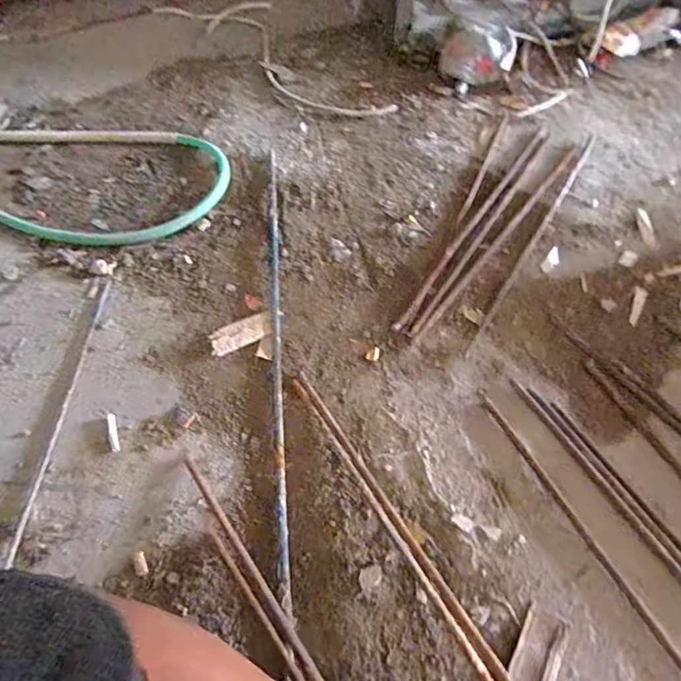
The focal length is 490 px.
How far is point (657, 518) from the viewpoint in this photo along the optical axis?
556 millimetres

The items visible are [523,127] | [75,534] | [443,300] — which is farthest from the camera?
[523,127]

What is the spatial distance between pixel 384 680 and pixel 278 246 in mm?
597

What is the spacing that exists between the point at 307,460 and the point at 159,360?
0.841 feet

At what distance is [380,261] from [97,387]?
448mm

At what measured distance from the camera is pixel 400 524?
0.541 metres

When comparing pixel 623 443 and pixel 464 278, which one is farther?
pixel 464 278

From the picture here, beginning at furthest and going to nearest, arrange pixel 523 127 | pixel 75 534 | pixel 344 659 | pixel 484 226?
pixel 523 127 → pixel 484 226 → pixel 75 534 → pixel 344 659

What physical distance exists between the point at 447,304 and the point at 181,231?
0.454 m

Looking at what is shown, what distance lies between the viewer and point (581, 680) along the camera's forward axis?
473 millimetres

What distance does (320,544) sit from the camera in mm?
551

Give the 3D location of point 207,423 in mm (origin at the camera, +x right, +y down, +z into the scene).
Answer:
(-171, 107, 630)

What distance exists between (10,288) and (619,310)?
914 millimetres

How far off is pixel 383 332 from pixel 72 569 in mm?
471

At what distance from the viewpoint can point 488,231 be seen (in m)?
0.796

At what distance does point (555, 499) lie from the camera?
56.6cm

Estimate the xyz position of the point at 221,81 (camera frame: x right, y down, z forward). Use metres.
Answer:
(-0.260, -0.566, 1.072)

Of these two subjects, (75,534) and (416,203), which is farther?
(416,203)

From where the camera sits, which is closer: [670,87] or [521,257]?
[521,257]

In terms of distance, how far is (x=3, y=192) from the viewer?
2.890 feet

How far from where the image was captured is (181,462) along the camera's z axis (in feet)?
1.977

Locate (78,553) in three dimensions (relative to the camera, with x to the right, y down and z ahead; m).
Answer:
(-0.292, 0.238, 0.549)

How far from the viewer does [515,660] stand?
1.581 feet
